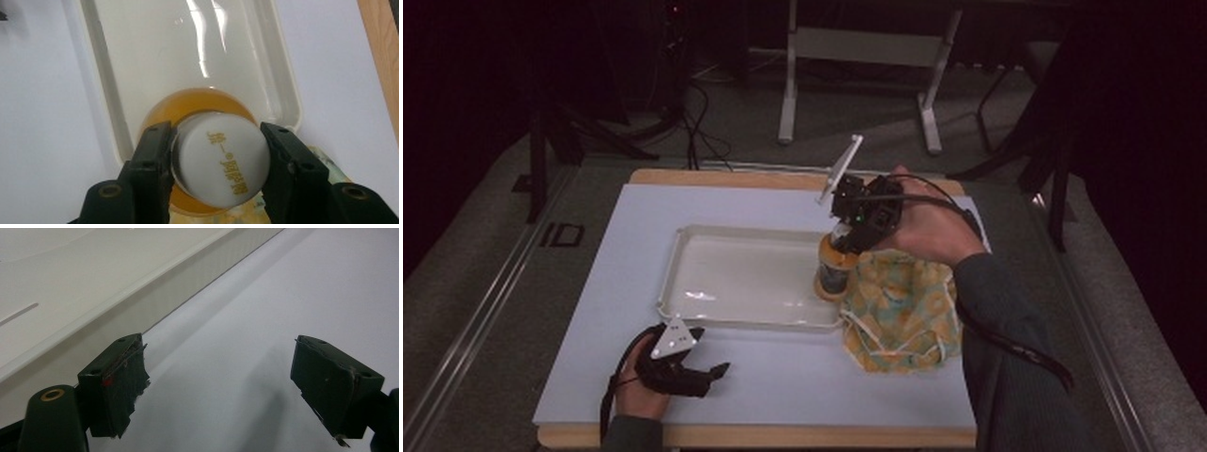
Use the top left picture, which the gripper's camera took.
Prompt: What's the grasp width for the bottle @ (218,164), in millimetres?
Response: Best guess: 32 mm.

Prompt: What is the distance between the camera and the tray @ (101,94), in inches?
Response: Depth: 11.1 in.

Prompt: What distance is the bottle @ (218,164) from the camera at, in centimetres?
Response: 9.0 cm, roughly.

